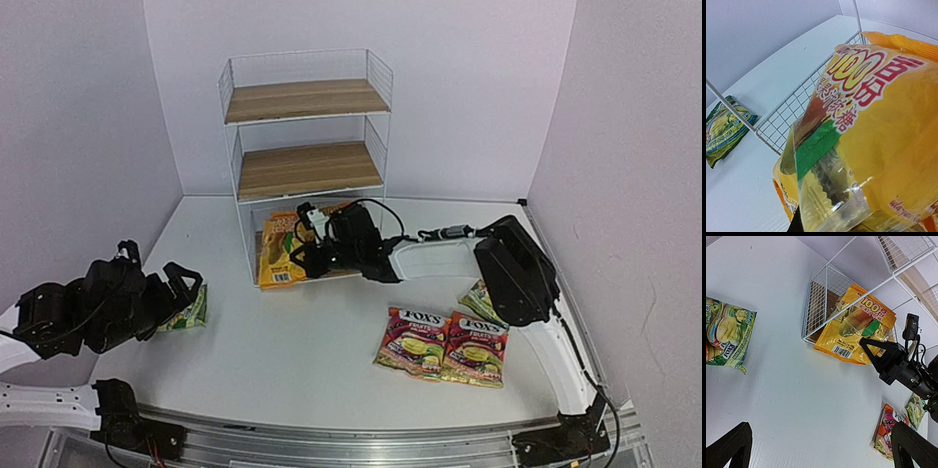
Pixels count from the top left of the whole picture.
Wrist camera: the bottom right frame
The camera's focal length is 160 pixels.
**how do i move the hand so it points straight at the green bag at (713, 330), left/right and up/down**
Left: 0.176 meters; up: 0.018 meters.

